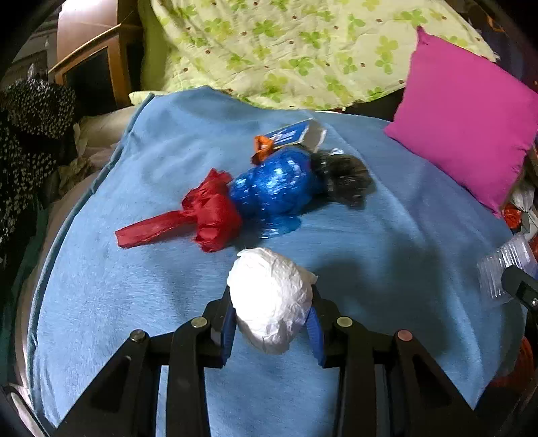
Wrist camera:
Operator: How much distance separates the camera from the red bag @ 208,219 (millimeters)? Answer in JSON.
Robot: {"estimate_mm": 175}
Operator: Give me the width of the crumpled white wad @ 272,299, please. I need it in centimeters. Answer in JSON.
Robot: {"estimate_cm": 4.1}
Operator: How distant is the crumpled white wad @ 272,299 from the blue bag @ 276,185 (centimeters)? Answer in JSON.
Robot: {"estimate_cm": 13.2}
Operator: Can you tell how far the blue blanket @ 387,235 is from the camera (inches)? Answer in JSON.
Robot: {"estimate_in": 8.2}
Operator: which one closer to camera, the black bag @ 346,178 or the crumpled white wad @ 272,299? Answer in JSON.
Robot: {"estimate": "crumpled white wad"}
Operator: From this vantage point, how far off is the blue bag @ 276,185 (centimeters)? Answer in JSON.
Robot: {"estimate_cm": 19.2}
